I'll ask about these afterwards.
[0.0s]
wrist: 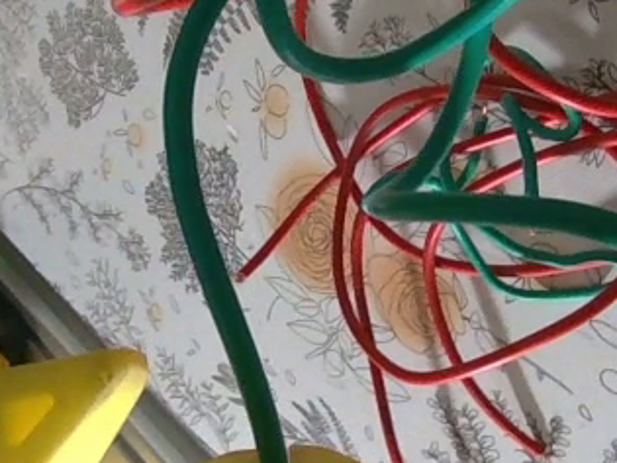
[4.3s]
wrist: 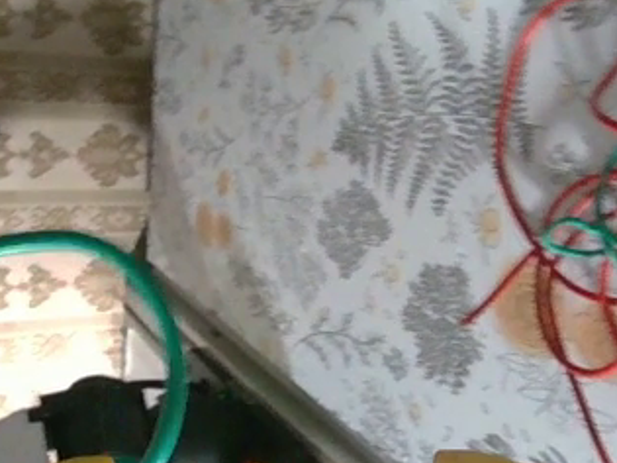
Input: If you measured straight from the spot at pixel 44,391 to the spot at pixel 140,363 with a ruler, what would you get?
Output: It's about 115 millimetres.
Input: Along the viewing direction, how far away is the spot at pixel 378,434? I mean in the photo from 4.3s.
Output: The spot at pixel 378,434 sits about 431 millimetres away.
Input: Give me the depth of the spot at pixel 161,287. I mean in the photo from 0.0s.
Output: 305 millimetres from the camera.
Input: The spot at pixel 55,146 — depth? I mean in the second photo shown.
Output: 776 millimetres from the camera.
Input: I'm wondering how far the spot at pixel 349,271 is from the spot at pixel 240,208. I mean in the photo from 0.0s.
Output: Around 51 millimetres.
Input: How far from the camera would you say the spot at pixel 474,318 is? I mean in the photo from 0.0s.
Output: Roughly 208 millimetres from the viewpoint.
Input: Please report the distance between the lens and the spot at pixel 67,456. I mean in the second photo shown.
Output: 489 millimetres or so.
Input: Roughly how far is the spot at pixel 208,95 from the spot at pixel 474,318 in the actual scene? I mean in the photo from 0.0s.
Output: ~120 millimetres
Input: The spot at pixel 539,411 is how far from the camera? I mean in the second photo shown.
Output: I'd estimate 327 millimetres.
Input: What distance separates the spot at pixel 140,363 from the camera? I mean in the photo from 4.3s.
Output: The spot at pixel 140,363 sits about 811 millimetres away.
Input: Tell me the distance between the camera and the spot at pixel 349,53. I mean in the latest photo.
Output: The spot at pixel 349,53 sits about 437 millimetres away.
